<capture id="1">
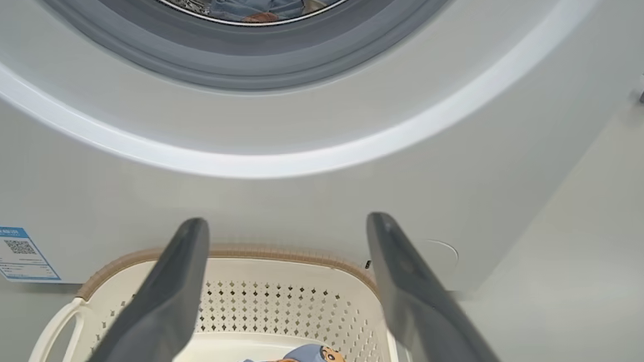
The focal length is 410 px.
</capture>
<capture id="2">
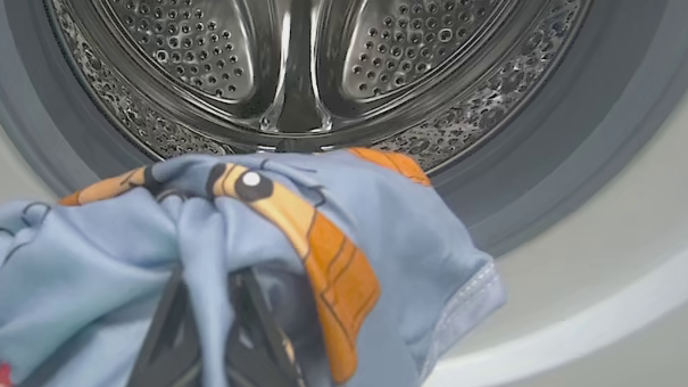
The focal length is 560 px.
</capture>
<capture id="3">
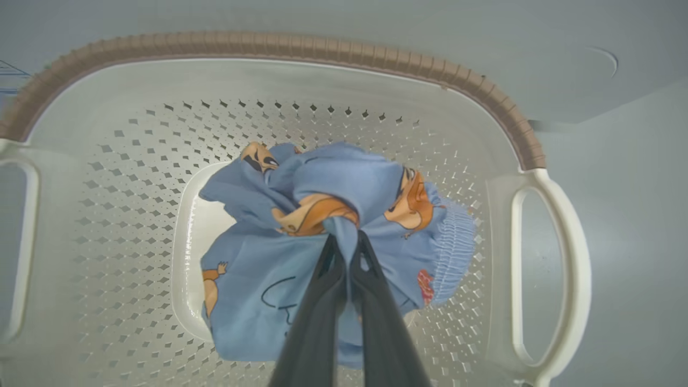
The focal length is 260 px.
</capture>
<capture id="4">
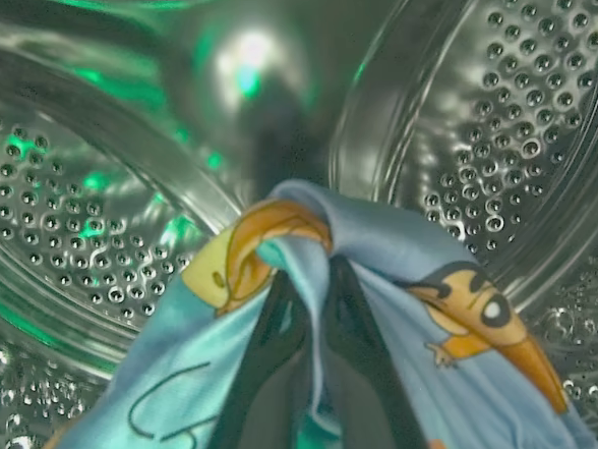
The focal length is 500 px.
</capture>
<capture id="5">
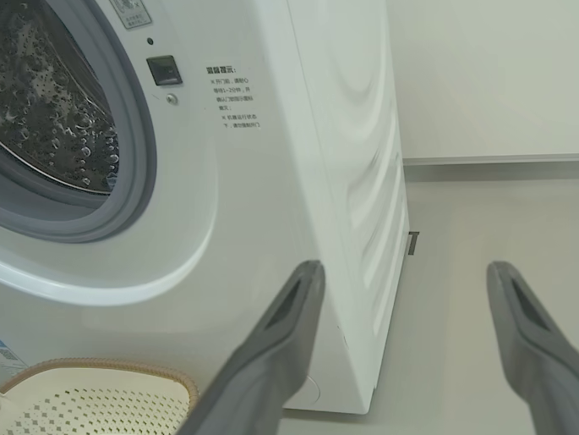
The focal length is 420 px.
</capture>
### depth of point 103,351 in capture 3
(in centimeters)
16.5

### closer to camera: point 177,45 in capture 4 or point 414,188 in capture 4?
point 177,45 in capture 4

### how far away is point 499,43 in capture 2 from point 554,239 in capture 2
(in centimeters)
32.5

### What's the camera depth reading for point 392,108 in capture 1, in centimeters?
35.2

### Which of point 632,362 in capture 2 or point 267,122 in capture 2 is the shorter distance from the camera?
point 632,362 in capture 2

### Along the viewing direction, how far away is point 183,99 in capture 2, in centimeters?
63.5

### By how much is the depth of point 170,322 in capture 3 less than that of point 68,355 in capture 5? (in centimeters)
44.8

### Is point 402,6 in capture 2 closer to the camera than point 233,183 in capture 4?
Nope.

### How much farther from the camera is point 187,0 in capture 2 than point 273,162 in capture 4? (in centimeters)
28.3

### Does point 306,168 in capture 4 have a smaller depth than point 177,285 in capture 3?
Nope.

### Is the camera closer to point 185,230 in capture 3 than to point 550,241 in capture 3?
Yep.

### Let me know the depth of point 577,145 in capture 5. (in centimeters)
92.1

